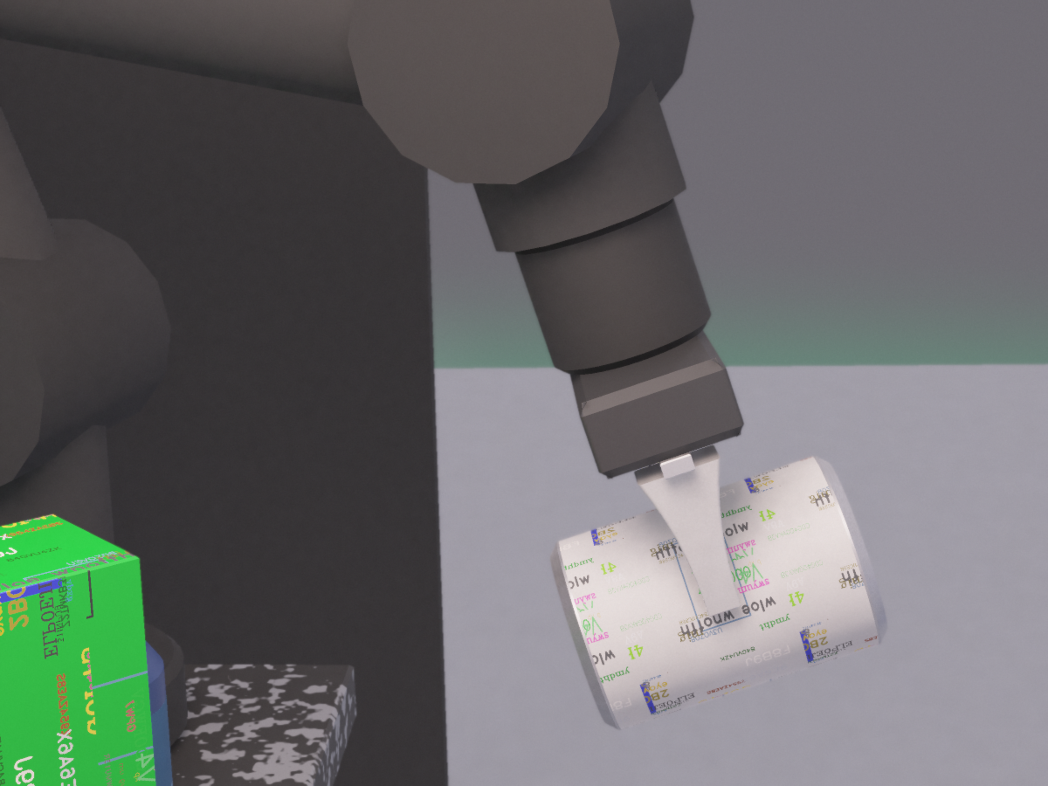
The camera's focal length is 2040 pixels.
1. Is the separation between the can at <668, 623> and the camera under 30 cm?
no
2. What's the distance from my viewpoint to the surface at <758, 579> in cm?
72.8
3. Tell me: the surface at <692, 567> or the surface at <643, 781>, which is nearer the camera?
surface at <692, 567>
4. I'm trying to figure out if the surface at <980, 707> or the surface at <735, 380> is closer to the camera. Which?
surface at <980, 707>
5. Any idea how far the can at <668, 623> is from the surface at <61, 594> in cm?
22.3
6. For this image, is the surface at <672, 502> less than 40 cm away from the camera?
no
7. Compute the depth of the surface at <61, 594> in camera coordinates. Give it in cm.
61.7
